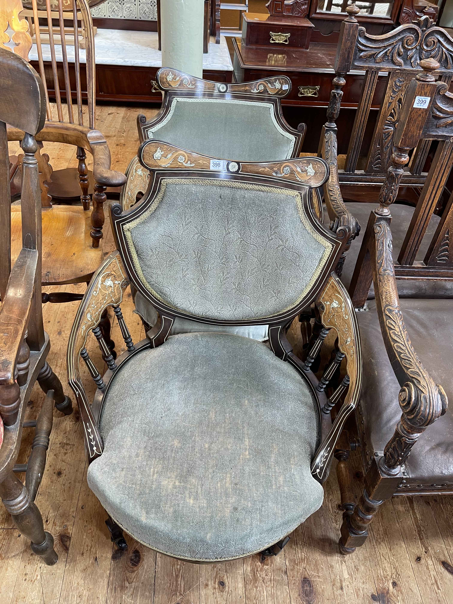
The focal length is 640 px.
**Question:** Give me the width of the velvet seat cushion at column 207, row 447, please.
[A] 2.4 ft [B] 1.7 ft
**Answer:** B

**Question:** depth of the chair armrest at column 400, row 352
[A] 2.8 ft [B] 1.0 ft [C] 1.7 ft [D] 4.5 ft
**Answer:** D

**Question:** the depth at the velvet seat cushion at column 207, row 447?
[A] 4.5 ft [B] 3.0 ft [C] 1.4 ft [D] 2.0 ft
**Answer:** A

